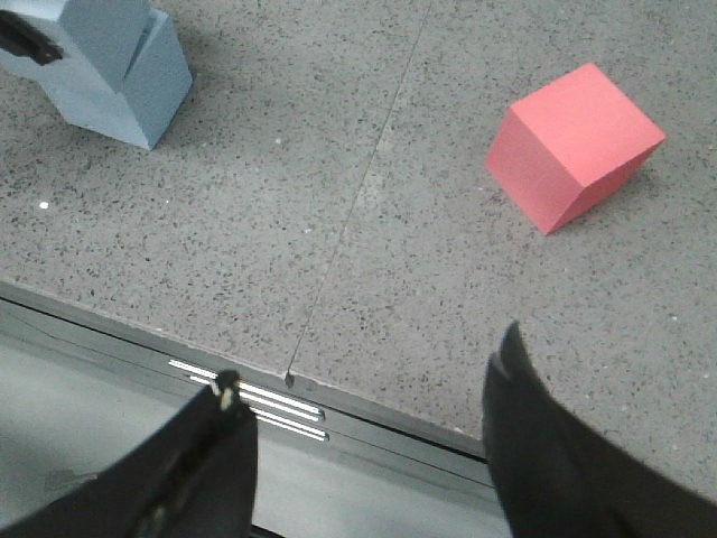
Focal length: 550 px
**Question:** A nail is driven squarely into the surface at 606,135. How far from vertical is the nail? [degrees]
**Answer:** 0

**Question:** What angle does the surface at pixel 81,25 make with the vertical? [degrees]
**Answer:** 2

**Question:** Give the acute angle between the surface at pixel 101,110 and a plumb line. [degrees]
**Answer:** 2

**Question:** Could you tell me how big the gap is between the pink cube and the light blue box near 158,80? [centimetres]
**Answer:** 19.7

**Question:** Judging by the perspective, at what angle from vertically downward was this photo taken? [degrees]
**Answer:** 22

